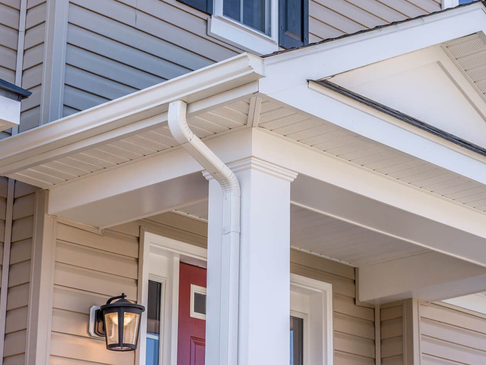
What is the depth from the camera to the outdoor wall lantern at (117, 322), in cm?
519.9
